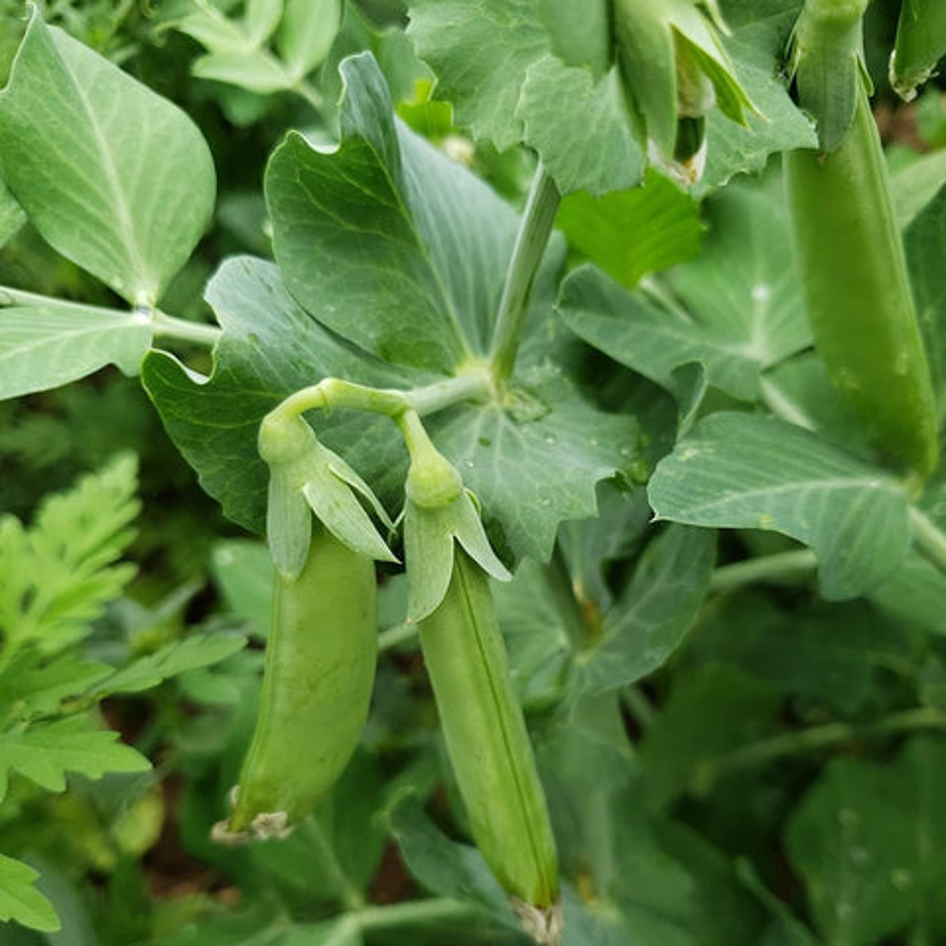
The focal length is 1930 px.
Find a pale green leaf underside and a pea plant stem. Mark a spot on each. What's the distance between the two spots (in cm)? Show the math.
Pale green leaf underside: pixel (787, 495), depth ≈ 30.2 cm
Pea plant stem: pixel (523, 272), depth ≈ 30.8 cm
Gap in the image plane ≈ 5.4 cm
Depth gap = 30.8 - 30.2 = 0.6 cm
Total distance = √(gap in the image plane² + depth gap²) = √(5.4² + 0.6²) = 5.4 cm
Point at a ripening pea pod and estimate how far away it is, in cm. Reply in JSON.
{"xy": [475, 690], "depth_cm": 28.7}
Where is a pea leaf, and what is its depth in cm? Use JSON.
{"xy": [405, 328], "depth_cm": 31.6}
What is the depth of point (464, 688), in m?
0.287
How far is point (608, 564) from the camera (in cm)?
36.4
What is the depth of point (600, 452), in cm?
31.5
